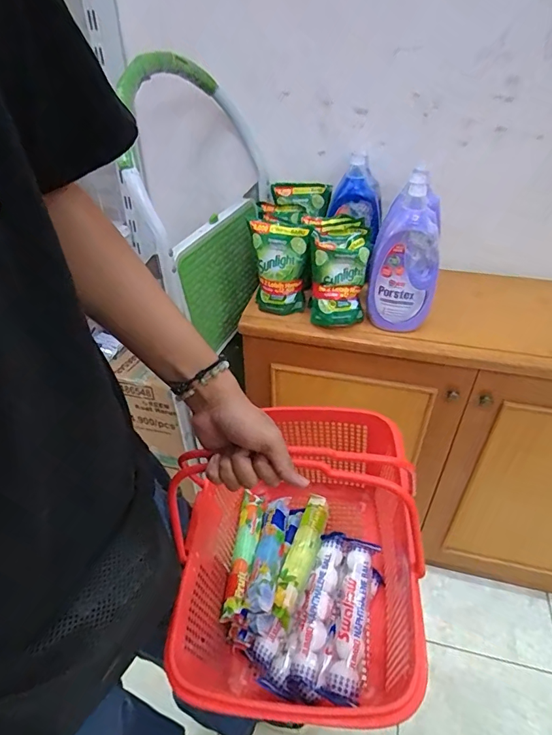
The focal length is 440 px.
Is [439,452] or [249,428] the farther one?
[439,452]

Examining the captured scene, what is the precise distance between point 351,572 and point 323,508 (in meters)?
0.121

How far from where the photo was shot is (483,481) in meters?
1.121

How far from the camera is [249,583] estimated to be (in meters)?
0.662

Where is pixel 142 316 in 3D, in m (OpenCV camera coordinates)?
(-0.135, -0.051, 0.448)

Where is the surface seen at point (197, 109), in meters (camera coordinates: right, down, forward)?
(-0.187, -0.617, 1.058)

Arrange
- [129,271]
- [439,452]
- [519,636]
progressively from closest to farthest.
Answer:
[129,271], [439,452], [519,636]

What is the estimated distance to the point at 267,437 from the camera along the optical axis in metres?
0.454

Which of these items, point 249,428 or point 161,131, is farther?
point 161,131

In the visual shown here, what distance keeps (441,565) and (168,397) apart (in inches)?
38.53

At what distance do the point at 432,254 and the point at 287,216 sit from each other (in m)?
0.321

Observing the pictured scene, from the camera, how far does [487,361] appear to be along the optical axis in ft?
2.820

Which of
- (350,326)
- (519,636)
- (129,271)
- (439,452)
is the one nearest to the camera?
(129,271)

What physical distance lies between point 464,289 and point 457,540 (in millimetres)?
703

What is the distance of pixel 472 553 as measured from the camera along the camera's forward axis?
1.280 meters

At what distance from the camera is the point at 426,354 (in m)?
0.881

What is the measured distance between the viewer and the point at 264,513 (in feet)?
2.515

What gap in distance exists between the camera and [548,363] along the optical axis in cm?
84.5

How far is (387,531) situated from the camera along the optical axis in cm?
77.2

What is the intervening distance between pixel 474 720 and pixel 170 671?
1027mm

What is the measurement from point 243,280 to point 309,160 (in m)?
0.335

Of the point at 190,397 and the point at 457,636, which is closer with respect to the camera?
the point at 190,397

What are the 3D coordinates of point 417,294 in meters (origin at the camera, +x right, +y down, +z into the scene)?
(0.274, -0.141, 0.858)
